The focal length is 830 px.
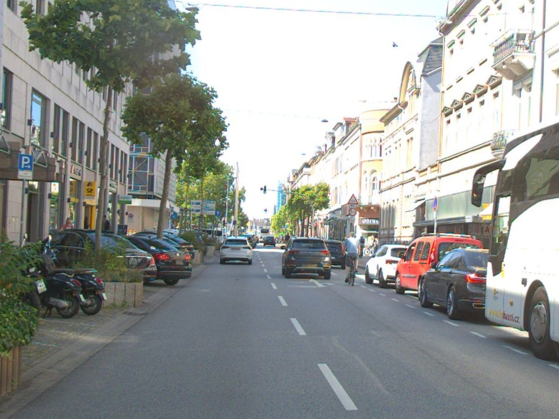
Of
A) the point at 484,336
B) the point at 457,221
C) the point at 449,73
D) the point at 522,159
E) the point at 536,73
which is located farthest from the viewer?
the point at 449,73

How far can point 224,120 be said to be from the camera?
3142 centimetres

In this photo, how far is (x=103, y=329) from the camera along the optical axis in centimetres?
1417

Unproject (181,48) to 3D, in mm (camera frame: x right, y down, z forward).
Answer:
(-2098, -3294, 18007)

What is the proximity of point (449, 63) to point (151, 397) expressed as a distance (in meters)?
47.2

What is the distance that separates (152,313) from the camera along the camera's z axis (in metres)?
17.2

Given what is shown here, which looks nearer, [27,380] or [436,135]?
[27,380]

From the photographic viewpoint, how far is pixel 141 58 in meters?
18.0

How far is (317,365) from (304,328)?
13.9 ft

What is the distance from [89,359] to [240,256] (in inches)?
1326

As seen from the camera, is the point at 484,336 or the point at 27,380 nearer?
the point at 27,380

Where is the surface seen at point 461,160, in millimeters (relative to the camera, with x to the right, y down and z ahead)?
(10575, -2682, 48047)

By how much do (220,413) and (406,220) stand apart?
58.3m

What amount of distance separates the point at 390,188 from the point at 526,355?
60.2 meters

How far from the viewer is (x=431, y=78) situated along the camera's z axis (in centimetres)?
6092

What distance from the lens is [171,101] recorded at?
3070 cm

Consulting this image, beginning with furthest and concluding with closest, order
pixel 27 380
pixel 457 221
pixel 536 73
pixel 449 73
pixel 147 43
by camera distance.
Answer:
pixel 449 73, pixel 457 221, pixel 536 73, pixel 147 43, pixel 27 380

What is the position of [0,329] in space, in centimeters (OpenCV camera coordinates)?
(-248, 102, 744)

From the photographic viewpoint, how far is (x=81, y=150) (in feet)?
187

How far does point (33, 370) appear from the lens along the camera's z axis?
31.6 feet

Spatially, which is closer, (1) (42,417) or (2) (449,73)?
(1) (42,417)

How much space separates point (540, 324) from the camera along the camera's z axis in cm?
1182

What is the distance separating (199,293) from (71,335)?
10.2 m
